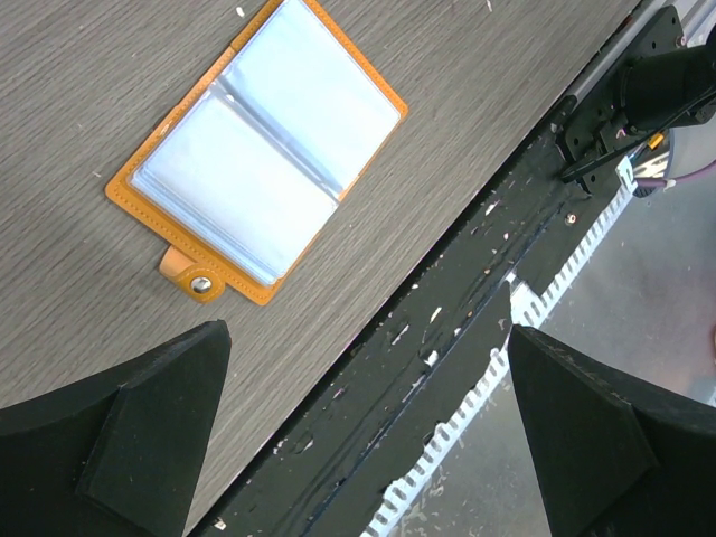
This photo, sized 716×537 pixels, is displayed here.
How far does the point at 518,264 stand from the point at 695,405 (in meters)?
0.321

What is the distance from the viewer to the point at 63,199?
9.17 inches

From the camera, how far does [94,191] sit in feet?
0.785

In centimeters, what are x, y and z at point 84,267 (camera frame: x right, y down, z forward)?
(-13.4, 0.0, 24.1)

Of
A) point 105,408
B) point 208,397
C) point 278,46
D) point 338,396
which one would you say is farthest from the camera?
point 338,396

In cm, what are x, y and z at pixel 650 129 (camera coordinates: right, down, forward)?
(25.8, -12.3, 41.4)

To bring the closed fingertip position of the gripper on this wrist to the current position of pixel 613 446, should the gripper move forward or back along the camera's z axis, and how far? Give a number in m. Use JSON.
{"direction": "back", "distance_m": 0.067}

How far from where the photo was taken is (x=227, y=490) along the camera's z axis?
0.987 ft

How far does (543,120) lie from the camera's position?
0.398 meters

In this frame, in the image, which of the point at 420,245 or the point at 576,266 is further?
the point at 576,266

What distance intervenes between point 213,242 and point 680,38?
48.1 centimetres

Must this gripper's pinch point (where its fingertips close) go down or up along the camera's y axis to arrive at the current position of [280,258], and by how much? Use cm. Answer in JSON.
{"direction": "up", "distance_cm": 2.4}

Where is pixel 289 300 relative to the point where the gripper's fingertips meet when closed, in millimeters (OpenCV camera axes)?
(-44, 1, 149)

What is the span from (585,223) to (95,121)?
1.262 ft

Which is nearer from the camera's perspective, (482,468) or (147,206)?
(147,206)

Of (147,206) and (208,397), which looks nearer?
(208,397)

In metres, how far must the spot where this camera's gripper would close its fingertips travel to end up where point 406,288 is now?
0.198

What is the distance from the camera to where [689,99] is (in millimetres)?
361

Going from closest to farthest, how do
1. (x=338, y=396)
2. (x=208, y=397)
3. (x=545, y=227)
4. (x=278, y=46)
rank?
(x=208, y=397)
(x=278, y=46)
(x=338, y=396)
(x=545, y=227)

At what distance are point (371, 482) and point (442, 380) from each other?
9.0cm

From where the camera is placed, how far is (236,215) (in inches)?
10.42

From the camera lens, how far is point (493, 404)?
40.0cm

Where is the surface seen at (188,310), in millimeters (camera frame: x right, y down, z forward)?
(-93, 23, 269)

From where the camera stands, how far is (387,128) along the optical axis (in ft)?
0.990

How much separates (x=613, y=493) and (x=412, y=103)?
28.5 centimetres

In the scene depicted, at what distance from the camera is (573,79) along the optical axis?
0.410m

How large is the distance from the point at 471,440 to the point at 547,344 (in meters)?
0.305
